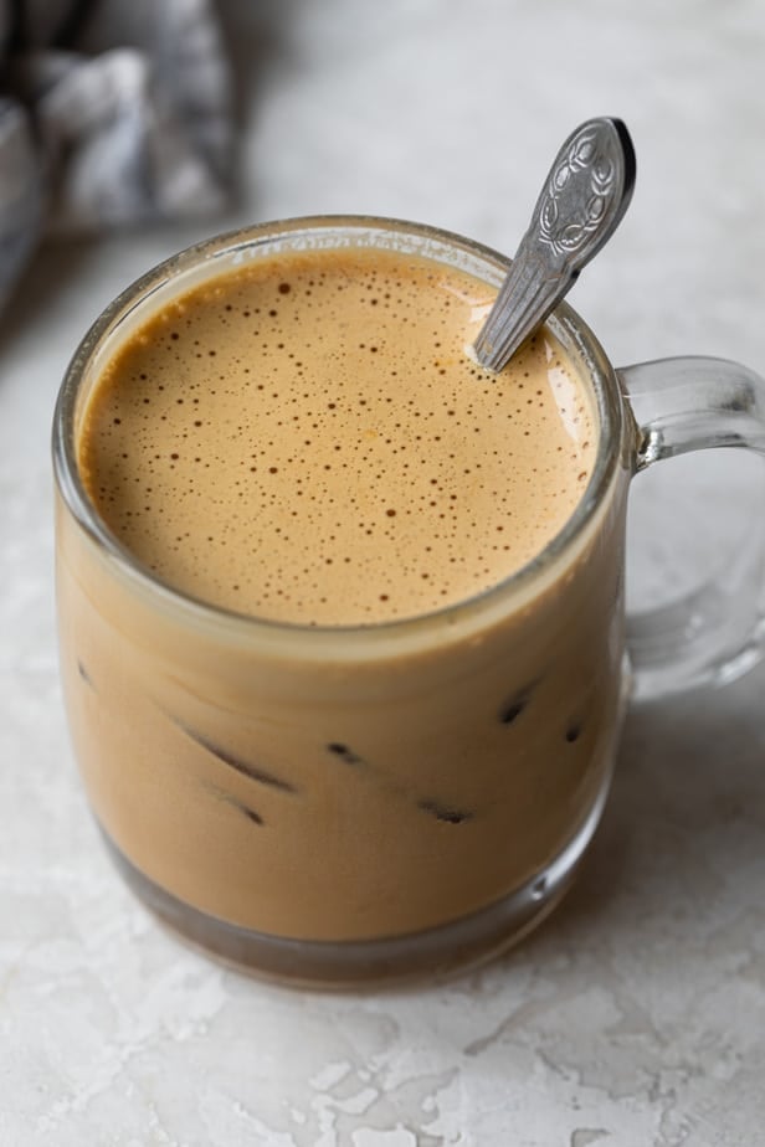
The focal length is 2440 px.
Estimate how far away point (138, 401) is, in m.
0.378
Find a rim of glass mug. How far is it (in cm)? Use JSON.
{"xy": [301, 240], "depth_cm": 39.4}
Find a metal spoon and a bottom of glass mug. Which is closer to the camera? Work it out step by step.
Metal spoon: at (560, 235), depth ~ 35.8 cm
Bottom of glass mug: at (373, 952), depth ~ 39.6 cm
Compare the depths: 35.8 < 39.6
Closer: metal spoon
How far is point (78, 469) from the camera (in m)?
0.361
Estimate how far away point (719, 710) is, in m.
0.449
